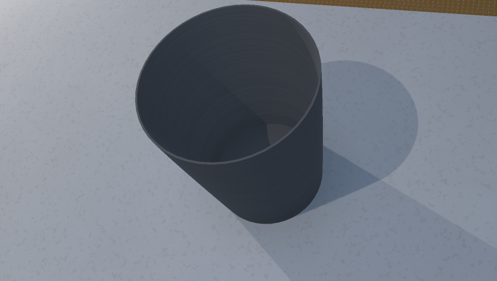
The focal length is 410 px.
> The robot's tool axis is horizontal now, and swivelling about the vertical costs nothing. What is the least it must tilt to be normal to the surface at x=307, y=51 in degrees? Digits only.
2
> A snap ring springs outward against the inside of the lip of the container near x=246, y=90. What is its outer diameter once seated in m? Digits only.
0.10
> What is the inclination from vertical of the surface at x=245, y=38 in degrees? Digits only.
3
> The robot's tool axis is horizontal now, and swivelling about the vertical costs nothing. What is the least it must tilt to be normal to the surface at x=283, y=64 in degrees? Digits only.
3
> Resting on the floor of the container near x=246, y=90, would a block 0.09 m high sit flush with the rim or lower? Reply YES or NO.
YES
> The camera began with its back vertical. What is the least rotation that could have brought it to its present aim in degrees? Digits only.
60
